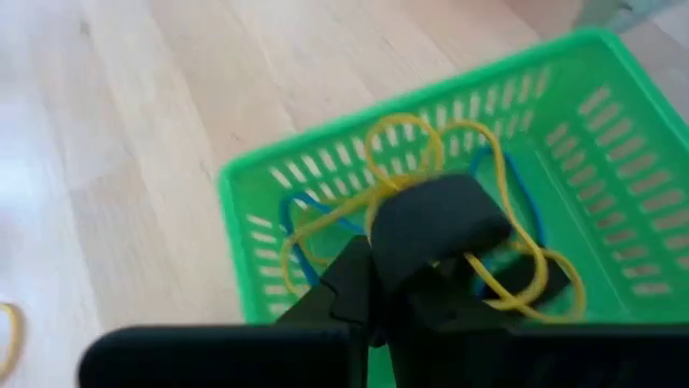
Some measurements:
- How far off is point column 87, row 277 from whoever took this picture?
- about 7.5 inches
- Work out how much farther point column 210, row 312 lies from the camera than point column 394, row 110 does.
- about 1.7 inches
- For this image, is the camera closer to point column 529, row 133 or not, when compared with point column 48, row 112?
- yes
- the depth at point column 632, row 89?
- about 4.5 inches
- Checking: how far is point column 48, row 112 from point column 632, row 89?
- about 12.5 inches
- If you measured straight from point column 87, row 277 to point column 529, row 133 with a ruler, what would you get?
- about 9.5 inches
